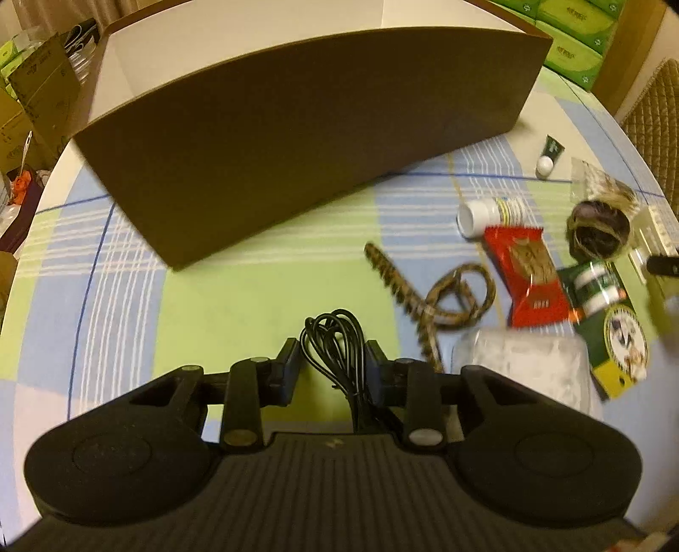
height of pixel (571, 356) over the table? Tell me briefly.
Its height is 2.6 cm.
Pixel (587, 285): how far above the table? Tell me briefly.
Its height is 2.3 cm.
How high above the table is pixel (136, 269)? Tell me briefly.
Its height is 0.0 cm.
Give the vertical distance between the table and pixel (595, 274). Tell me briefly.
It's 3.0 cm up.
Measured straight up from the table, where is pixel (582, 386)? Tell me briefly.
It's 2.6 cm up.
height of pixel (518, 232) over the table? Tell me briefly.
Its height is 1.9 cm.
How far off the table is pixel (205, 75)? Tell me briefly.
It's 11.7 cm up.
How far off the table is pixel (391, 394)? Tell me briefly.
Its height is 6.7 cm.
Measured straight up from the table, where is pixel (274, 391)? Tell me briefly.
It's 6.5 cm up.
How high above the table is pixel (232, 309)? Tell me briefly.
It's 0.0 cm up.
